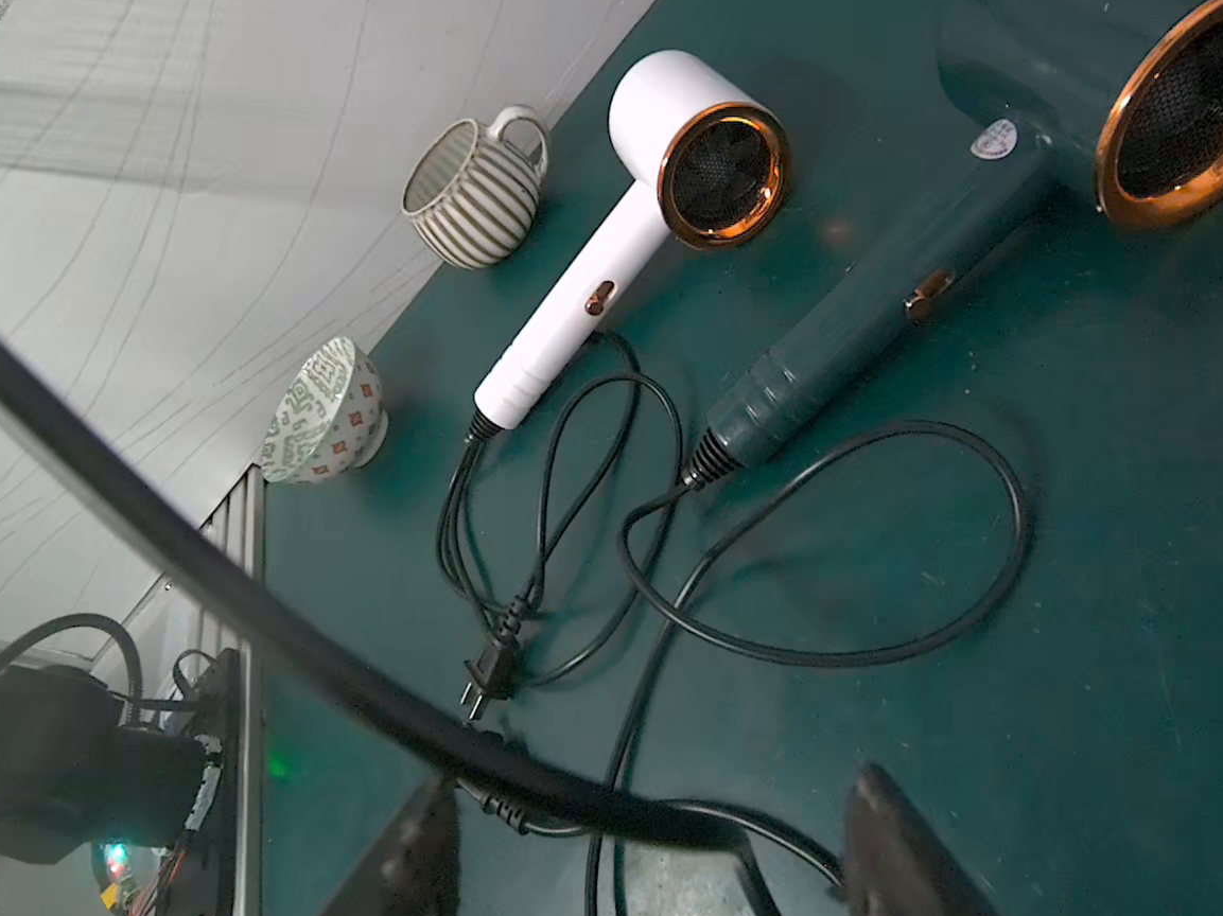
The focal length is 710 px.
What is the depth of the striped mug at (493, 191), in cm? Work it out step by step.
Real size: about 10.5 cm
Opposite edges: (440, 138), (529, 227)
Size in pixels = sqrt((529 - 440)^2 + (227 - 138)^2) = 126 px
Depth = focal length * real size / size in pixels = 710 * 10.5 / 126 = 59.2 cm
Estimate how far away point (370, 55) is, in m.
0.602
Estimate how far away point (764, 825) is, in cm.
26.1
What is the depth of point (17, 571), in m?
0.704
